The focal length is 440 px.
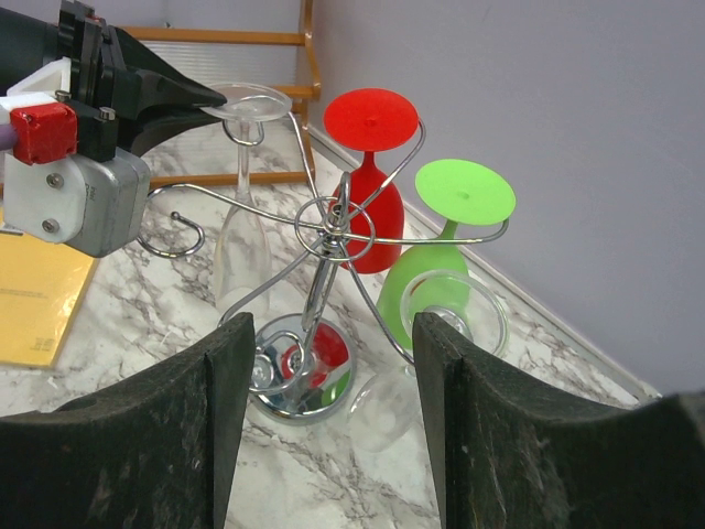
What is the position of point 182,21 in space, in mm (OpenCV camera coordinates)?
(-350, -498, 872)

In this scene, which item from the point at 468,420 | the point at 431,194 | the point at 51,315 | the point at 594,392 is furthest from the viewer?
the point at 594,392

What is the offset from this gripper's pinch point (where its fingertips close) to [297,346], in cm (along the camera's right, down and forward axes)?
(-6.7, 8.6, 41.6)

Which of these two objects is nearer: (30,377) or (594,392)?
(30,377)

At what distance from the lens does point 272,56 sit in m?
0.704

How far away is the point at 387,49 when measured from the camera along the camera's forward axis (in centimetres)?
61.3

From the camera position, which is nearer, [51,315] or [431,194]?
[431,194]

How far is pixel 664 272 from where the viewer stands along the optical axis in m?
0.540

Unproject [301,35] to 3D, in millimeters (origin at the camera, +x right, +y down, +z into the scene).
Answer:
(-82, -355, 663)

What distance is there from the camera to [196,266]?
2.051ft

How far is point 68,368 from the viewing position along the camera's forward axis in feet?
1.719

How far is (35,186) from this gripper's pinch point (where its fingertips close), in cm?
12.5

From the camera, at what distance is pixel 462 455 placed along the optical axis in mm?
90

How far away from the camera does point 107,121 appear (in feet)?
0.520

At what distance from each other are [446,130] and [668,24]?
280 millimetres

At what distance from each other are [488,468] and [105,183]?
0.526 ft

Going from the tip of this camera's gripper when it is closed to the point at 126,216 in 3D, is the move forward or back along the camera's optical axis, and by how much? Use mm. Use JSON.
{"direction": "forward", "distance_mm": 29}

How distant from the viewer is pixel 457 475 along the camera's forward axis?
0.093m

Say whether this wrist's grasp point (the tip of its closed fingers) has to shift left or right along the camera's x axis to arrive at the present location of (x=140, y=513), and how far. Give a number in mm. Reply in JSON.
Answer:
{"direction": "left", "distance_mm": 28}

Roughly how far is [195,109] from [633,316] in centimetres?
62.2

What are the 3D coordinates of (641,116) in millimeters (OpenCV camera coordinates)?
(305, -160, 456)

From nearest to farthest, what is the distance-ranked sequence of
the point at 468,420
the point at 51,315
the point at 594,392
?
the point at 468,420
the point at 51,315
the point at 594,392

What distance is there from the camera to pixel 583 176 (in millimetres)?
537

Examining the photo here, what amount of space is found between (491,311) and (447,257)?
0.099 meters

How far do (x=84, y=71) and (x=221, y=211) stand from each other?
1.629 feet

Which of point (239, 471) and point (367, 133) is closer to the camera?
point (367, 133)

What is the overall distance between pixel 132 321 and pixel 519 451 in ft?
1.967
